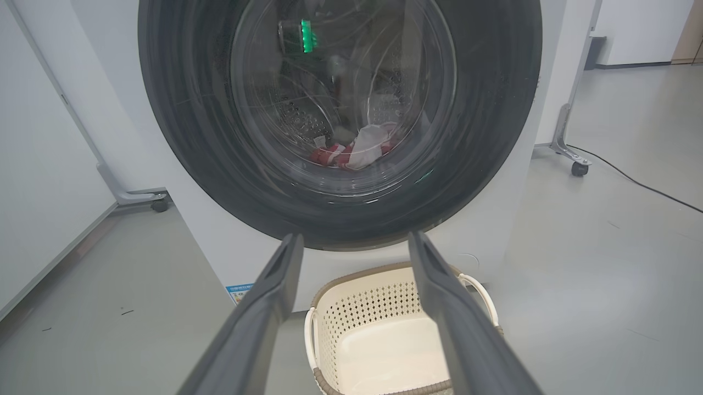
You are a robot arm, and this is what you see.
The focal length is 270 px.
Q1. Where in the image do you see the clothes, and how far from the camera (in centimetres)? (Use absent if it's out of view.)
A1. column 356, row 153, 47.6 centimetres

